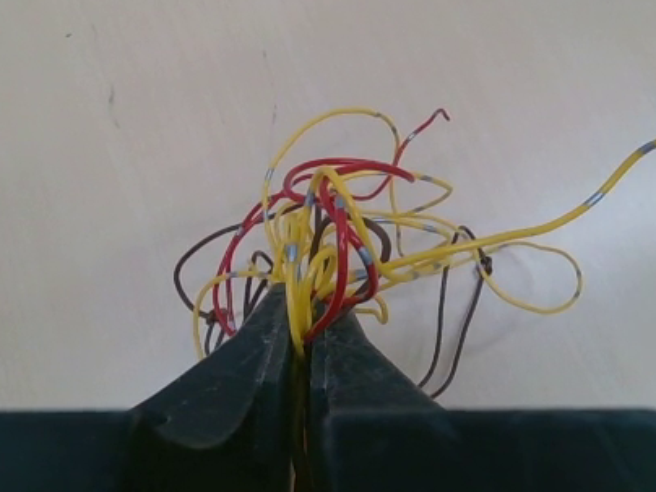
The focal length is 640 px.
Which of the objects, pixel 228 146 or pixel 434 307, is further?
pixel 228 146

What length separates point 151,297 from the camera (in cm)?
28.2

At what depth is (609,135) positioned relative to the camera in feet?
0.928

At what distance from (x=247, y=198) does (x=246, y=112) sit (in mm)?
42

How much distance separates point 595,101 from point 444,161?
0.075 metres

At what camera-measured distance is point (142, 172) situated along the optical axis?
294 mm

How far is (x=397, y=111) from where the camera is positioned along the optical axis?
0.291 meters

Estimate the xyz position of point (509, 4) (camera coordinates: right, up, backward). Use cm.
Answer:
(8.7, 11.6, -29.9)

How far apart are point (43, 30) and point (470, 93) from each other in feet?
0.694

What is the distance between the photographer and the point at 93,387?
276 millimetres

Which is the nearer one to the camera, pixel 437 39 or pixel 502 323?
pixel 502 323

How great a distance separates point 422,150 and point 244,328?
192mm

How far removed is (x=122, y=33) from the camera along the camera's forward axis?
0.309 metres

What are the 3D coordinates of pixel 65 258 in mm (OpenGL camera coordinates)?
(-119, -6, -288)

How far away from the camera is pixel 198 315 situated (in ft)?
0.904

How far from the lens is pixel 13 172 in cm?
29.8

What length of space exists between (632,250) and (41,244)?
0.263 metres

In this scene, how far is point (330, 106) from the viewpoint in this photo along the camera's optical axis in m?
0.294

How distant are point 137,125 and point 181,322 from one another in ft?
0.313

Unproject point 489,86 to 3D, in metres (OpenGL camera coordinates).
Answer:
(0.075, 0.074, -0.291)
